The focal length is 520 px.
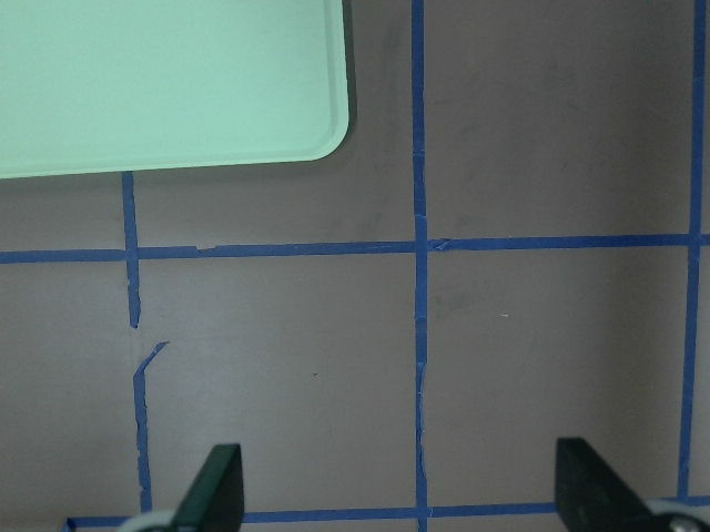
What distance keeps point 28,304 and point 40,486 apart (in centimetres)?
16.2

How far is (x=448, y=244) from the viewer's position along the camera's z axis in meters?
0.440

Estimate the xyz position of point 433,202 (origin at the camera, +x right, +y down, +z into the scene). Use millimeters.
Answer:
(65, -56, 436)

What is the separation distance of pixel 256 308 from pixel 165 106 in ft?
0.598

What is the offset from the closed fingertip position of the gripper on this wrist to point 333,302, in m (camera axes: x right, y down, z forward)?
(-0.032, -0.028, 0.282)

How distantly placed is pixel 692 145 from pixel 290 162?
1.121 feet

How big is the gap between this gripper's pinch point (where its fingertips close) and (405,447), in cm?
31.4

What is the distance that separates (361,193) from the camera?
434 mm

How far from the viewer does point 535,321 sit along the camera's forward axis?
44.8 cm

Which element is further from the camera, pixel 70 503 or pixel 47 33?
pixel 70 503

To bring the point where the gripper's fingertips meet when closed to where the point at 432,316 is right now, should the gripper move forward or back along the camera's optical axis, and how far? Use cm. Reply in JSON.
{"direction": "forward", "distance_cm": 28.5}

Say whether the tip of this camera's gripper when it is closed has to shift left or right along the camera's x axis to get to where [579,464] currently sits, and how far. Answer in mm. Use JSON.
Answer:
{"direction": "right", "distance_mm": 44}

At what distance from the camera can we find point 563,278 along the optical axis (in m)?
0.445

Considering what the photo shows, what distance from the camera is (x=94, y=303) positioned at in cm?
43.8

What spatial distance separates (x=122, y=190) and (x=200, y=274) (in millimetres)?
95

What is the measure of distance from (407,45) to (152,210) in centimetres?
25.2

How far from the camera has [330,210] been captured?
0.435 m

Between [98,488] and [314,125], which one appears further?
[98,488]

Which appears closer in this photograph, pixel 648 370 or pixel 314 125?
pixel 314 125

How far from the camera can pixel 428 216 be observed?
1.434 feet

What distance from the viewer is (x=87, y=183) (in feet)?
1.406

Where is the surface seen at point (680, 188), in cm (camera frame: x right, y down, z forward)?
(27.7, -6.8, 43.9)

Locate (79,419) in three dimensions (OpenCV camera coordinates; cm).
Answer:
(-24.1, 13.2, 44.7)

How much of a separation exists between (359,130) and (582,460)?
345 mm

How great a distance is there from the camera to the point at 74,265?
0.435 metres
